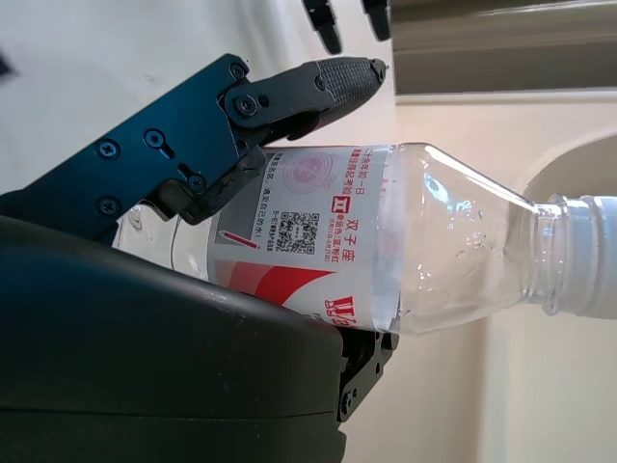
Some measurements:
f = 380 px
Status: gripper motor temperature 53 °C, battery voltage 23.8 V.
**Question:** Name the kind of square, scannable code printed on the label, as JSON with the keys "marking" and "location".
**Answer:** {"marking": "QR code", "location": "label"}

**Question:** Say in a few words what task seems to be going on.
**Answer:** Gripping a plastic bottle

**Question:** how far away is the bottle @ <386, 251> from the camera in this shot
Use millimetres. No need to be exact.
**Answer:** 88mm

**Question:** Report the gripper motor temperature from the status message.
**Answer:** The gripper motor temperature is 53 °C.

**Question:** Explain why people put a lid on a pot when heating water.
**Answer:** A lid keeps heat and steam in, so the water boils sooner and uses less energy.

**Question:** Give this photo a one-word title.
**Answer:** Grasp

